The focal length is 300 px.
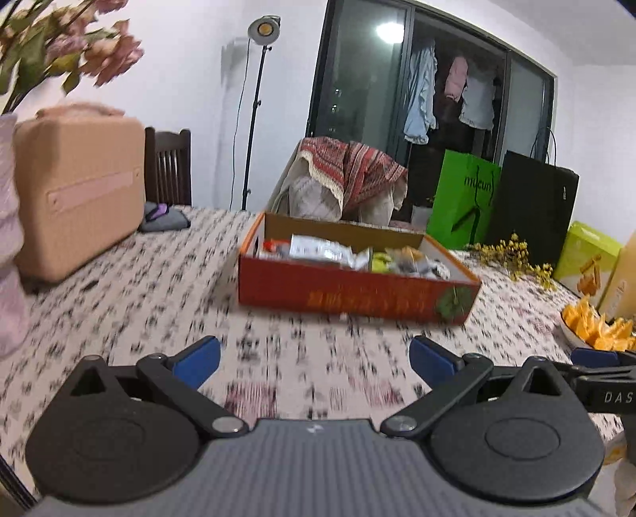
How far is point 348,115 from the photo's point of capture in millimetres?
1983

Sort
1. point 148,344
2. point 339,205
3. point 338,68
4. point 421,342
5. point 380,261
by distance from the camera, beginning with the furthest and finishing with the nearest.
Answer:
point 338,68
point 339,205
point 380,261
point 148,344
point 421,342

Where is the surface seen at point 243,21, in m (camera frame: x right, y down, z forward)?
(-0.472, -1.594, 1.418)

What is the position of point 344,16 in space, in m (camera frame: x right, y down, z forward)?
(0.212, -1.847, 1.638)

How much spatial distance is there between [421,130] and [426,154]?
0.946 m

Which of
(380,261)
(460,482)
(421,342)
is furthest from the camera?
(380,261)

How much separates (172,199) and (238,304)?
87.6 centimetres

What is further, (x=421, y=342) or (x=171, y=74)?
(x=171, y=74)

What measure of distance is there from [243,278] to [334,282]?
4.24 inches

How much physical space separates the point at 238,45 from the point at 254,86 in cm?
33.2

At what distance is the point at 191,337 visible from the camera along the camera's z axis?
11.48 inches

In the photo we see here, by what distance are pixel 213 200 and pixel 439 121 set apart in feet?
8.595

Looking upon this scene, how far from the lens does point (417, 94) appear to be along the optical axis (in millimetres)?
2334

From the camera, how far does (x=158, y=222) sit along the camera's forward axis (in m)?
0.571

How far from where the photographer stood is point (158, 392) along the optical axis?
0.233 feet

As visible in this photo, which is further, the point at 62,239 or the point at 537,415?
the point at 62,239

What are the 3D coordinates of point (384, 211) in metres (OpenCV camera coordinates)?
(0.345, -0.266, 1.439)

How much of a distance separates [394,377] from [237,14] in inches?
82.78

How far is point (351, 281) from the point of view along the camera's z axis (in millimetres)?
352

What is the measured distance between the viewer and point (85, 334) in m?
0.247

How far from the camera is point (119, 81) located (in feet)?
1.813

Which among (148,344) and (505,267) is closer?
(148,344)

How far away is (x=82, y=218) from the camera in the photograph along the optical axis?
0.338 m
